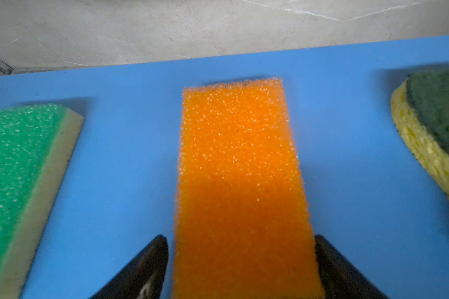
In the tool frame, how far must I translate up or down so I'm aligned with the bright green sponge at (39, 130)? up by 4.2cm
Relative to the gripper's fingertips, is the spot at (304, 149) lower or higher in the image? higher
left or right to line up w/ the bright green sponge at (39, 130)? left
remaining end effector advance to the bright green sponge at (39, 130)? 4.9cm
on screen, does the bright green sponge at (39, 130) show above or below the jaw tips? above
